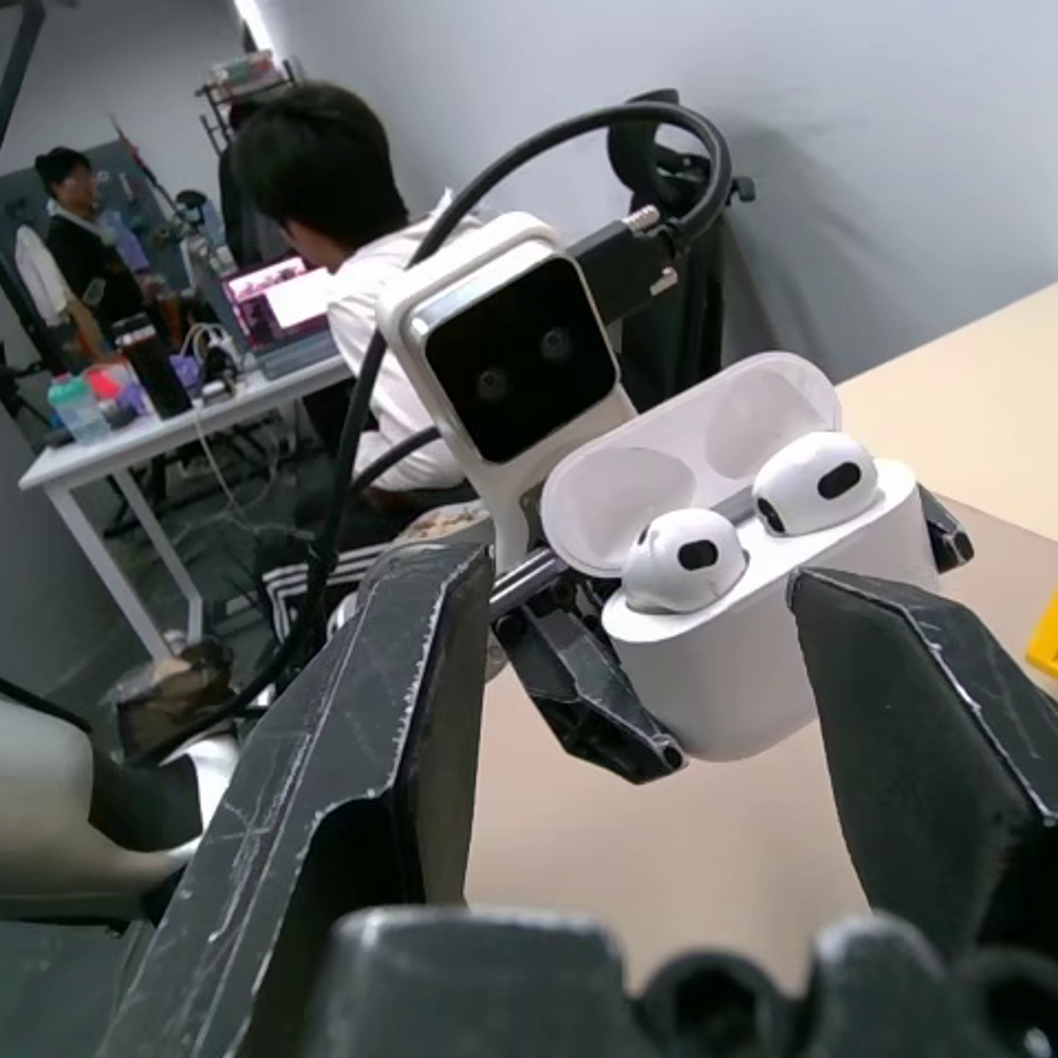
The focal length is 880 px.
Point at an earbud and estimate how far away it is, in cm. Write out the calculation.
Pixel: (818, 483)
Opposite edges: (758, 512), (870, 456)
Span in pixels = sqrt((870 - 758)^2 + (512 - 456)^2) = 125 px
Real span ≈ 2.1 cm
Distance from the camera = focal length * real span / span in pixels = 880 * 2.1 / 125 = 14.8 cm
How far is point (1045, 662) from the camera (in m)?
0.352
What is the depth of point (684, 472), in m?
0.170
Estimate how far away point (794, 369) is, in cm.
16.3
